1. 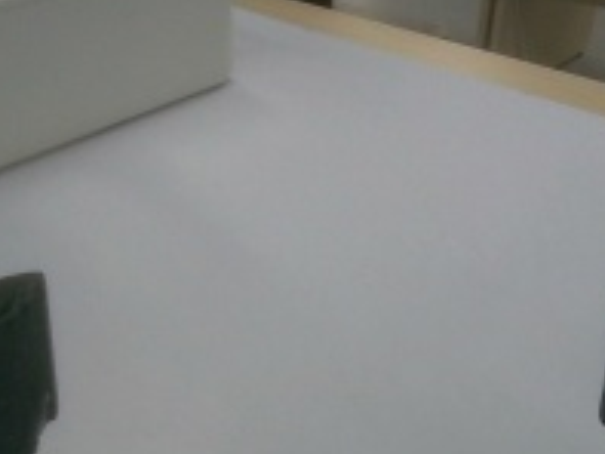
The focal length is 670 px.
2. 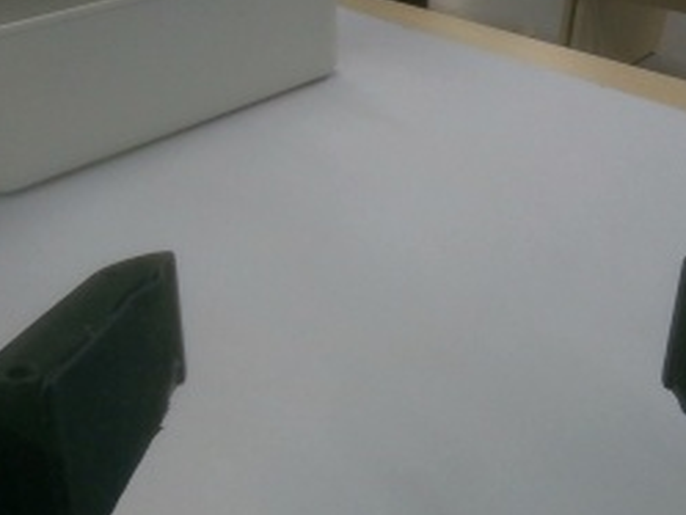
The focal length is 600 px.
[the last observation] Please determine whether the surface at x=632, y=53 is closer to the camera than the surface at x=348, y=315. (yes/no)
No
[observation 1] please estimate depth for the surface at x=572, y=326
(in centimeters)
27.2 cm
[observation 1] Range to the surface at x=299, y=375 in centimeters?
25.3 cm
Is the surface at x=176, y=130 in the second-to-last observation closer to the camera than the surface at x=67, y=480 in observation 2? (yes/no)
No
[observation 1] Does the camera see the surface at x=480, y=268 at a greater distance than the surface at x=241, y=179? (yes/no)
No
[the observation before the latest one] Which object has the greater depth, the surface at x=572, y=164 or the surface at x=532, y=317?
The surface at x=572, y=164
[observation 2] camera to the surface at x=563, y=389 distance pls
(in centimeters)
22.7 cm
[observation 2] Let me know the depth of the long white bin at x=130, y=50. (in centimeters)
36.0 cm
